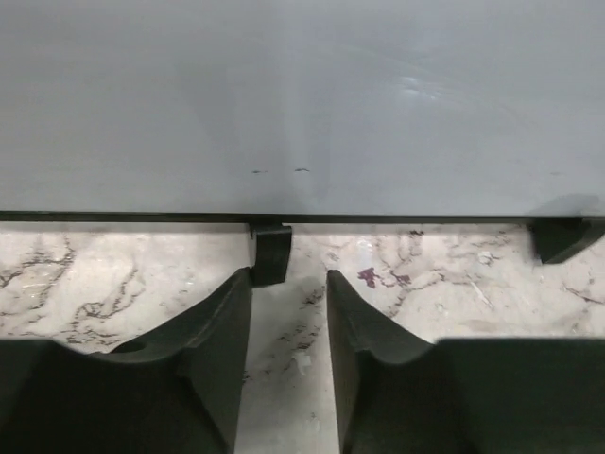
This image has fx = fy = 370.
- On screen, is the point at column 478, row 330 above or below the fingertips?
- below
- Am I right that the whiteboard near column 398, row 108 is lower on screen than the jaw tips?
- no
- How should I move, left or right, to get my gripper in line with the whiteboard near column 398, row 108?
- right
